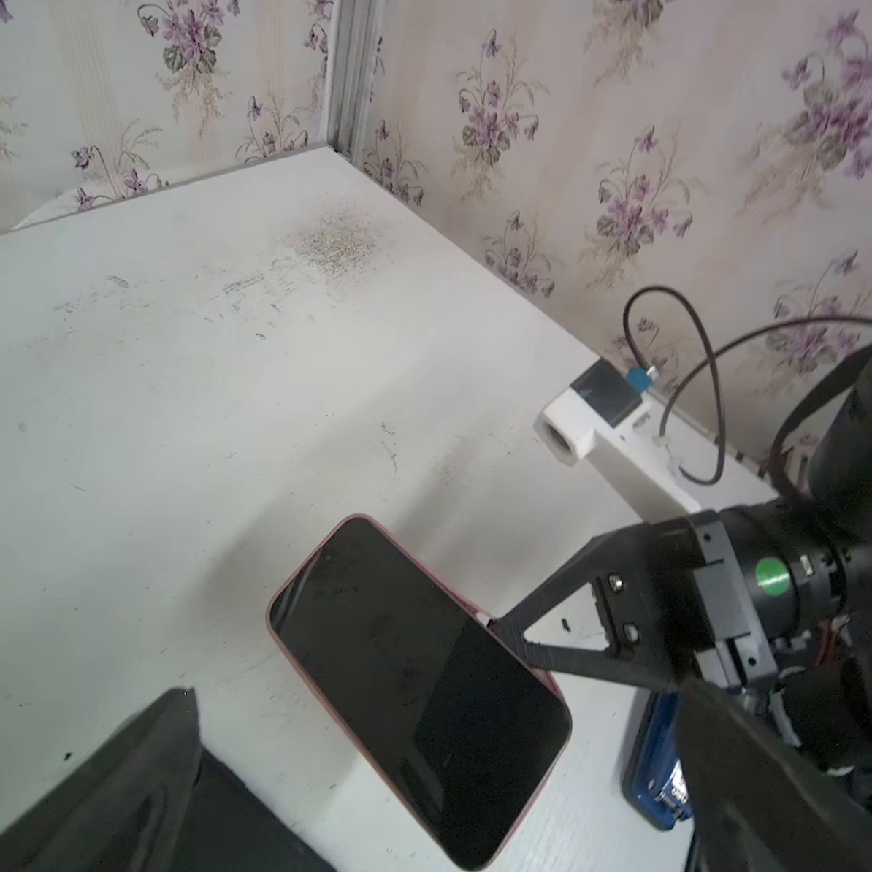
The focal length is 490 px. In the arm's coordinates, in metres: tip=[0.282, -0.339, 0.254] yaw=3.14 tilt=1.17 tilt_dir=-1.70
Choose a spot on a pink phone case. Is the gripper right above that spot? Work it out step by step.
Pink phone case: pixel (537, 673)
Going straight down, the gripper lands at: (326, 812)
Error right in the picture ≈ 0.078 m
Error up in the picture ≈ 0.042 m
Picture right, in the arm's axes = (cos(yaw), sin(yaw)) = (cos(3.14), sin(3.14)) = (-1.000, 0.002)
Picture up, in the arm's axes = (-sin(yaw), cos(yaw)) = (-0.002, -1.000)
Move = error right · picture right + error up · picture up = 0.078 · (-1.000, 0.002) + 0.042 · (-0.002, -1.000) = (-0.078, -0.042) m
New position = tip + move = (0.282, -0.339) + (-0.078, -0.042) = (0.204, -0.381) m
Length of the move = √((-0.078)² + (-0.042)²) = 0.089 m
Lined up (within 0.02 m)? 0.089 ≥ 0.02, so no
